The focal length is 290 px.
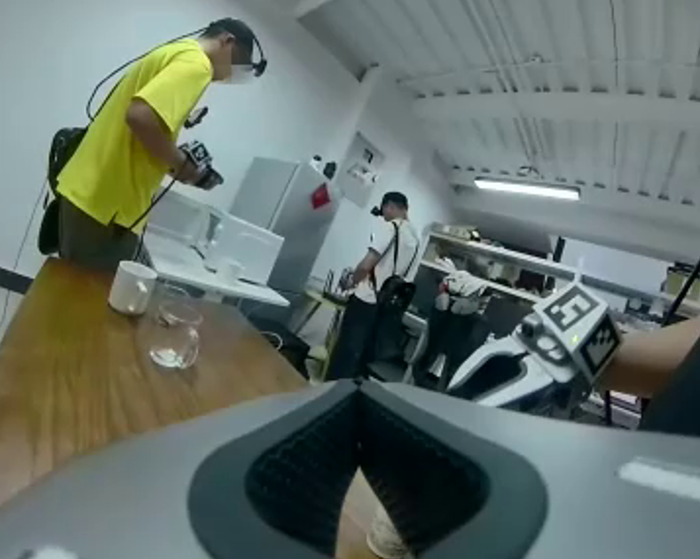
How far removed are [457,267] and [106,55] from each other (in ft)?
13.937

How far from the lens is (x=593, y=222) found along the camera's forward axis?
2927mm

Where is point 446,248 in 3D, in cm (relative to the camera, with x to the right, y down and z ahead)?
(132.5, -41.4, 394.2)

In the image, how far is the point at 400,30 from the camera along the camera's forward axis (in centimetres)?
185.5

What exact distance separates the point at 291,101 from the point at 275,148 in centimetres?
42.2

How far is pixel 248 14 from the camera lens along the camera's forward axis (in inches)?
62.99

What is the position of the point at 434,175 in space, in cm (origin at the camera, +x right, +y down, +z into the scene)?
(114.0, -137.9, 370.5)

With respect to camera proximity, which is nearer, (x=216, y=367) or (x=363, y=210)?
(x=216, y=367)

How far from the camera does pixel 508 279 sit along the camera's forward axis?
346.7cm

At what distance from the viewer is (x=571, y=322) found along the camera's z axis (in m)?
0.264

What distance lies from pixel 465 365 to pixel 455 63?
8.624 feet

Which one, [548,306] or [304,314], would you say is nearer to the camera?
[548,306]

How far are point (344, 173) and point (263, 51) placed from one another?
120.4 cm

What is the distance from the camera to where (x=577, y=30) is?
3.832ft

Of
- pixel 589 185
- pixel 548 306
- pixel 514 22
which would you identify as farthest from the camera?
pixel 589 185

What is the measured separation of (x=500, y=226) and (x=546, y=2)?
3.337 meters

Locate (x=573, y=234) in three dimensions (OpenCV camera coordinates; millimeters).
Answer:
(2829, -490, 3181)

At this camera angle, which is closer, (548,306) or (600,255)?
(548,306)

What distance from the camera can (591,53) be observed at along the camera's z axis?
4.187 ft

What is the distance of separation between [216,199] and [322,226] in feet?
2.637

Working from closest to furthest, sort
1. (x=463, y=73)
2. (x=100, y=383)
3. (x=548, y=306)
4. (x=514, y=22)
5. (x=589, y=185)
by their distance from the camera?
(x=548, y=306) → (x=100, y=383) → (x=514, y=22) → (x=463, y=73) → (x=589, y=185)

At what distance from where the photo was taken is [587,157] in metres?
2.333

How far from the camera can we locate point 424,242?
12.804 ft
